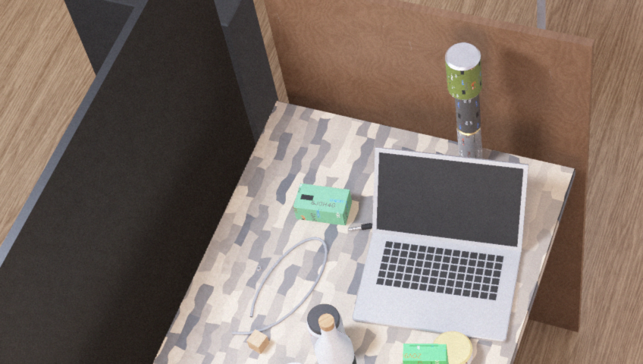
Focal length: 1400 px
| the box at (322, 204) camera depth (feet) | 10.3 |
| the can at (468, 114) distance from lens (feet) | 10.0 |
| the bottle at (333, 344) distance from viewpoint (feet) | 9.0 |
